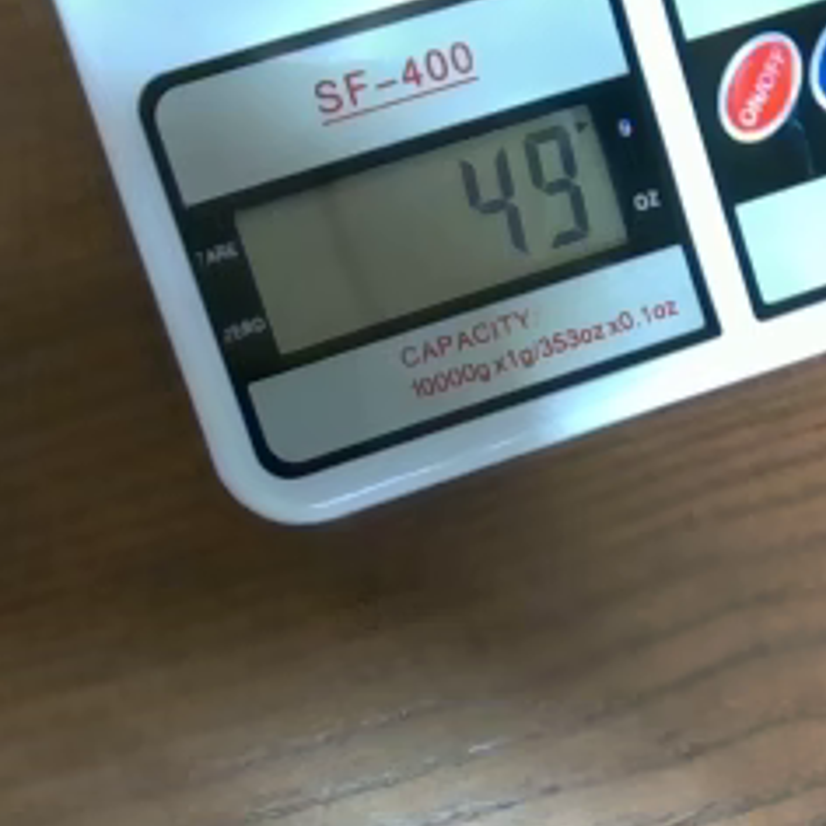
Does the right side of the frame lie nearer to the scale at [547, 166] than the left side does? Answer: Yes
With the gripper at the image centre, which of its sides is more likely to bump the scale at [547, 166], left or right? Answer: Right
